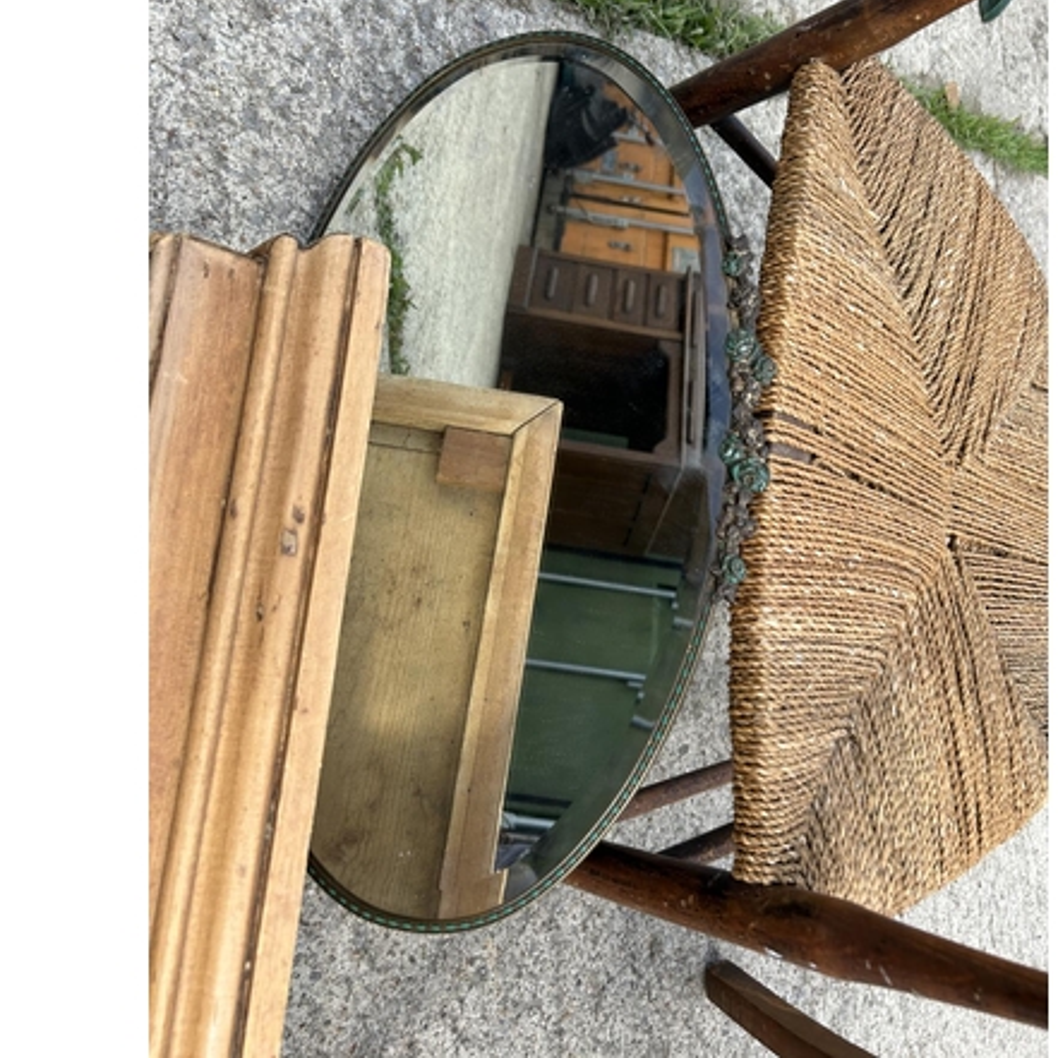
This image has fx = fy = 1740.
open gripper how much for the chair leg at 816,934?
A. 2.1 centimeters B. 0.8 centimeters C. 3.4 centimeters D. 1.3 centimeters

C. 3.4 centimeters

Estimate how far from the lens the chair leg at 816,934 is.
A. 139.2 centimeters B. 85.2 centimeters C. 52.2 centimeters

B. 85.2 centimeters

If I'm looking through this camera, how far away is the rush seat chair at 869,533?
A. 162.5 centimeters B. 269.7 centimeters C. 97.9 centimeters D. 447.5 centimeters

C. 97.9 centimeters

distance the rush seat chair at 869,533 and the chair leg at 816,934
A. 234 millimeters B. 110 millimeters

A. 234 millimeters

